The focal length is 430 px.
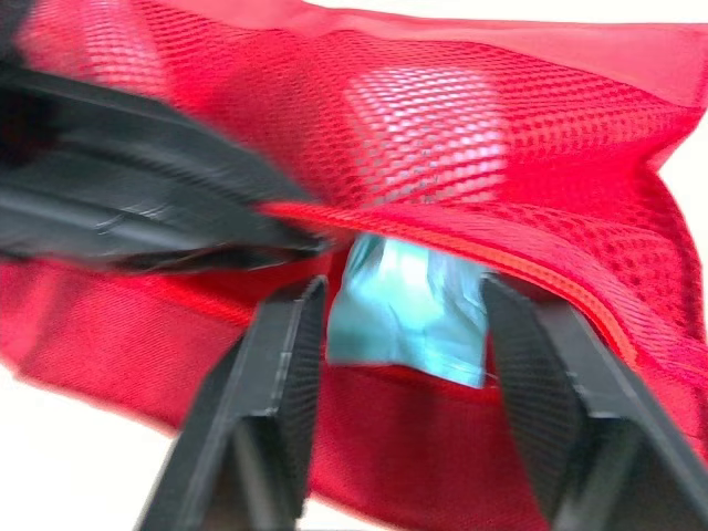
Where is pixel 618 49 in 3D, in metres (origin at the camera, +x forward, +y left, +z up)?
(0.138, -0.085, 0.069)

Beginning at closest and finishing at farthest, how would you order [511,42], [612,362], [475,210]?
[612,362] < [475,210] < [511,42]

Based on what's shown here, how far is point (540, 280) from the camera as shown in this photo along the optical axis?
75mm

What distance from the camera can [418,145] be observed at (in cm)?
10.3

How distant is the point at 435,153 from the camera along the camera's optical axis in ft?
0.337

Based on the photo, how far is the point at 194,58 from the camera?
0.145 meters

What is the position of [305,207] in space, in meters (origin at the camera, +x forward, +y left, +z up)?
(0.080, 0.009, 0.010)

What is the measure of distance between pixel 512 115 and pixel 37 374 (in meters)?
0.162

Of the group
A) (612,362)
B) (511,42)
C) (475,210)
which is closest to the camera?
(612,362)

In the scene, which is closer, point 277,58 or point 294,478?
point 294,478

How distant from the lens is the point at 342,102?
0.117 metres

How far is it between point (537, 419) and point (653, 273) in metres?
0.068

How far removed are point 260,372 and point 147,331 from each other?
9.2 cm

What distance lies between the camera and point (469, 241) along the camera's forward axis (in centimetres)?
7.7

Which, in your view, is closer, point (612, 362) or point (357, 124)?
point (612, 362)

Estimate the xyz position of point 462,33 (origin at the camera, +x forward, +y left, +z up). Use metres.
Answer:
(0.143, -0.036, 0.077)

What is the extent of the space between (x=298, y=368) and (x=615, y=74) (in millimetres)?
133

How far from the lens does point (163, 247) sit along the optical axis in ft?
0.259

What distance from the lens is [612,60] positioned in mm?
135

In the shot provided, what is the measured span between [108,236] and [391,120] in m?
0.068

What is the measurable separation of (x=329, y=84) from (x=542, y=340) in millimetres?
94

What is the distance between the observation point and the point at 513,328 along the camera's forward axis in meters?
0.079

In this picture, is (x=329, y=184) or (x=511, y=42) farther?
(x=511, y=42)
